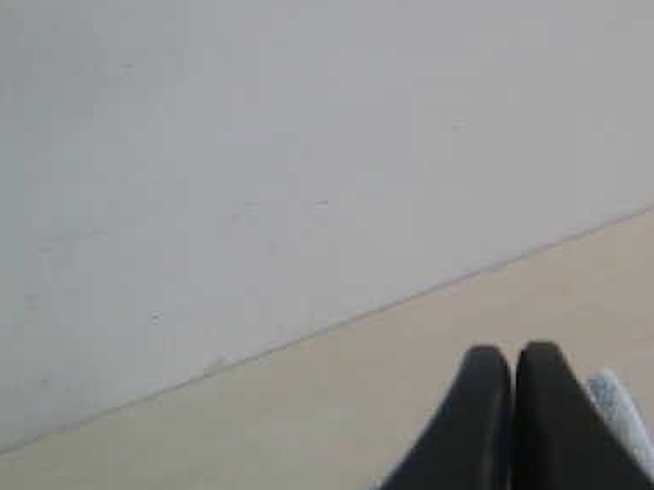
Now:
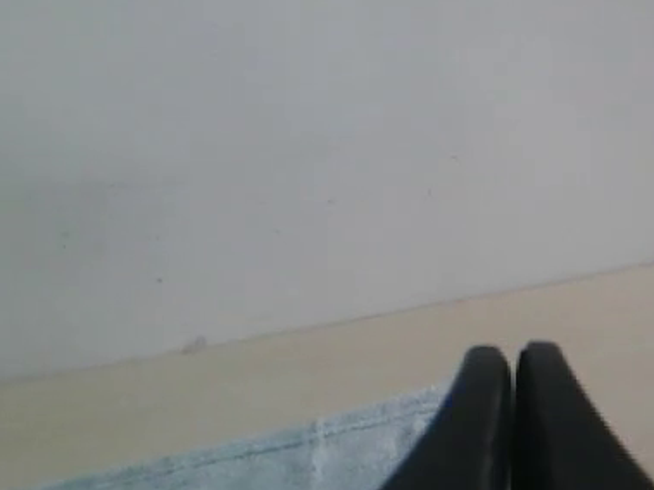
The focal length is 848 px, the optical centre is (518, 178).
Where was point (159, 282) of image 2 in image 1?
[162, 322]
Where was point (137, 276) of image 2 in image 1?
[136, 322]
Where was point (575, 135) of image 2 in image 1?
[598, 82]
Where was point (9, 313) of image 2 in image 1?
[11, 381]
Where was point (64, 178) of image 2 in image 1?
[17, 248]
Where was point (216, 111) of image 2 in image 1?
[166, 145]
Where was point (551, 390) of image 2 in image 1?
on the gripper
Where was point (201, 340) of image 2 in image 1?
[225, 364]
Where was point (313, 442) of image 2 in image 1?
out of view
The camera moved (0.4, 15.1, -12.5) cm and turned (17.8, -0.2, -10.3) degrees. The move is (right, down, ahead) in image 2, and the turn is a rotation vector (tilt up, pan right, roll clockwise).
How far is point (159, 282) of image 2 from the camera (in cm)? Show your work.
Match in image 1: (162, 322)
Lens distortion: small
With the camera's turn undone = (162, 322) rotated by (-17.8, 0.2, 10.3) degrees = (84, 540)
Parallax in y = 540 − 282 = 258 px
Pixels from centre = 540 − 178 = 362 px
Depth = (focal length × move down − pixels from centre × move ahead) / parallax = (848 × 15.1 − 362 × (-12.5)) / 258 = (12804.8 − (-4525)) / 258 = 17329.8 / 258 = 67.2 cm
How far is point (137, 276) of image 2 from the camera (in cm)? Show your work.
Match in image 1: (136, 322)
Lens distortion: small
With the camera's turn undone = (136, 322) rotated by (-17.8, 0.2, 10.3) degrees = (57, 534)
Parallax in y = 534 − 276 = 258 px
Pixels from centre = 534 − 178 = 356 px
Depth = (focal length × move down − pixels from centre × move ahead) / parallax = (848 × 15.1 − 356 × (-12.5)) / 258 = (12804.8 − (-4450)) / 258 = 17254.8 / 258 = 66.9 cm
